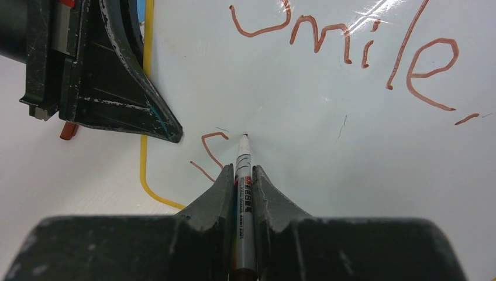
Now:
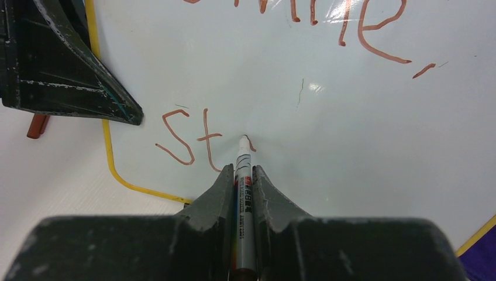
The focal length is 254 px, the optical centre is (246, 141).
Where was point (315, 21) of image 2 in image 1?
[366, 64]
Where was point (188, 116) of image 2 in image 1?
[227, 138]
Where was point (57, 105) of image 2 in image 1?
[105, 120]
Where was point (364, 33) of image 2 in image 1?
[412, 79]
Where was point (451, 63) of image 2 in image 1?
[495, 115]
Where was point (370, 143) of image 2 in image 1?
[403, 181]
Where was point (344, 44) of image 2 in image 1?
[391, 88]
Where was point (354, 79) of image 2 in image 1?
[396, 120]
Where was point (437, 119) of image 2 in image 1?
[474, 164]
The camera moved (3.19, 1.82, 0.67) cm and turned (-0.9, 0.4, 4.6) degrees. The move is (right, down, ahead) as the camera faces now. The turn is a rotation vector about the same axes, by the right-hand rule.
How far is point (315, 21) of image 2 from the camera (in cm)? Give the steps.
In image 1: (366, 64)
Lens distortion: small
With the camera's turn undone = (366, 64) rotated by (0.9, -0.4, -4.6) degrees = (358, 51)
Shift in x = 358 − 315 = 43 px
Pixels from centre = 358 − 246 = 112 px
Depth = (focal length × move right − pixels from centre × move ahead) ÷ shift = (254 × 3.19 − 112 × 0.67) ÷ 43 = (810.26 − 75.04) ÷ 43 = 735.22 ÷ 43 = 17.1 cm
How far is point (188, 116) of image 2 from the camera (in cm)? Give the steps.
In image 1: (227, 138)
Lens distortion: small
With the camera's turn undone = (227, 138) rotated by (0.9, -0.4, -4.6) degrees = (225, 136)
Shift in x = 225 − 188 = 37 px
Pixels from centre = 225 − 246 = -21 px
Depth = (focal length × move right − pixels from centre × move ahead) ÷ shift = (254 × 3.19 − (-21) × 0.67) ÷ 37 = (810.26 − (-14.07)) ÷ 37 = 824.33 ÷ 37 = 22.3 cm
